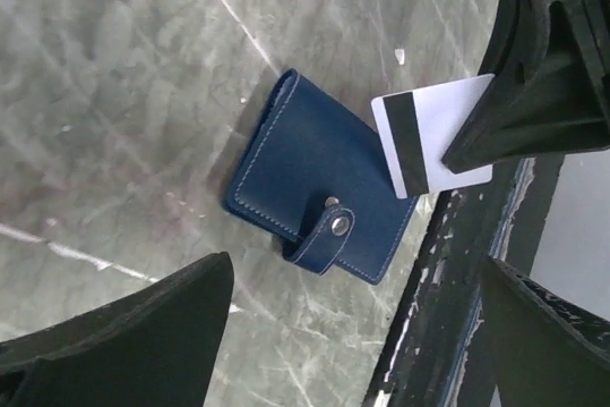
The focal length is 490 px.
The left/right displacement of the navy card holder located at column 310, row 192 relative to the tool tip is 0.03m to the left.
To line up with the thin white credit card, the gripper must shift right.
